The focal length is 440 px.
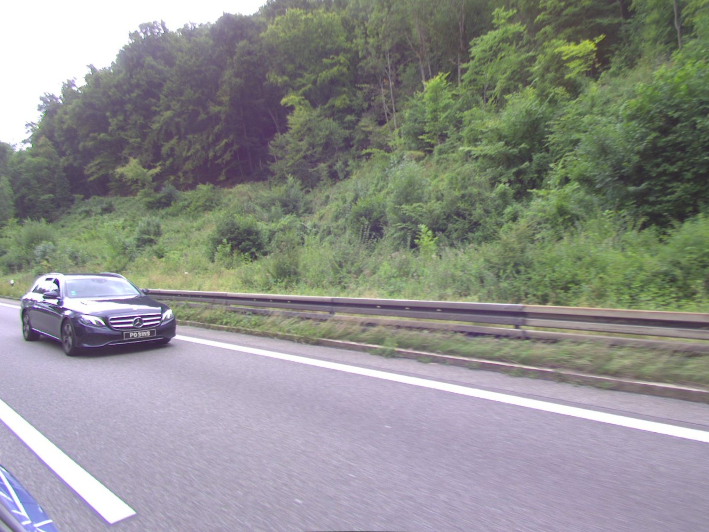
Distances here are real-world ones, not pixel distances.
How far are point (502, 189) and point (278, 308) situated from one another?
615 inches

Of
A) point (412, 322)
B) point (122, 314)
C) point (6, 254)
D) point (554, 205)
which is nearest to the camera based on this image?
point (412, 322)

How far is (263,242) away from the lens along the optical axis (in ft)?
136

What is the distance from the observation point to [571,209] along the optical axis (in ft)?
58.3

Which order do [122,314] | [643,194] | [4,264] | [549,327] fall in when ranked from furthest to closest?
[4,264]
[643,194]
[122,314]
[549,327]

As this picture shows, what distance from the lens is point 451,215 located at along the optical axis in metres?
25.4

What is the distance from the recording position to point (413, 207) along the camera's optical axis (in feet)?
85.0

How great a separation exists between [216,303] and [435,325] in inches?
276

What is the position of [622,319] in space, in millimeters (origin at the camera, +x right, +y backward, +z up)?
(3463, -5691, -673)

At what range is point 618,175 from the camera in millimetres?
15159

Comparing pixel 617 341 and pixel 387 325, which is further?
pixel 387 325

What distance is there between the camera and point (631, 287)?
9.00 meters

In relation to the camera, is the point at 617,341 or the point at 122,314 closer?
the point at 617,341

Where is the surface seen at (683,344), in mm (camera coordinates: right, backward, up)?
(3897, -5217, -900)

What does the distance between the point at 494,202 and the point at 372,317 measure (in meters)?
16.4

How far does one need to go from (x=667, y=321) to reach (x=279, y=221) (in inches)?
1730

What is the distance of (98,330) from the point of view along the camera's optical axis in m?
9.36

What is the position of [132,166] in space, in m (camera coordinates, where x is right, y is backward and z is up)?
(-39.72, -79.27, 17.34)

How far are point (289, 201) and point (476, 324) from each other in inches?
1993

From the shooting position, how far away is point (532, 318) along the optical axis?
6.48 m

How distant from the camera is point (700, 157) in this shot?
13340 millimetres

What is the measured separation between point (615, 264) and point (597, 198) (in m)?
6.98

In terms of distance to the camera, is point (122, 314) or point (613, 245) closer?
point (122, 314)
